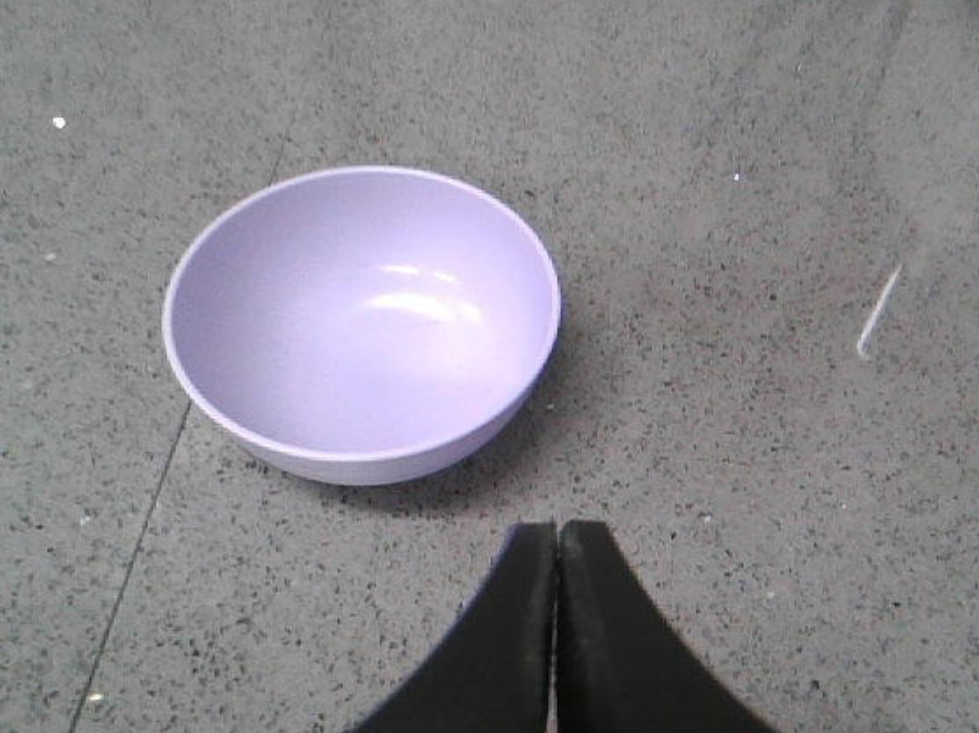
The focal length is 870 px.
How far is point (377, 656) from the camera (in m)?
0.286
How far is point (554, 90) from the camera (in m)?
0.476
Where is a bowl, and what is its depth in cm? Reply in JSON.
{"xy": [361, 317], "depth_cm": 34.9}
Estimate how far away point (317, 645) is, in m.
0.286
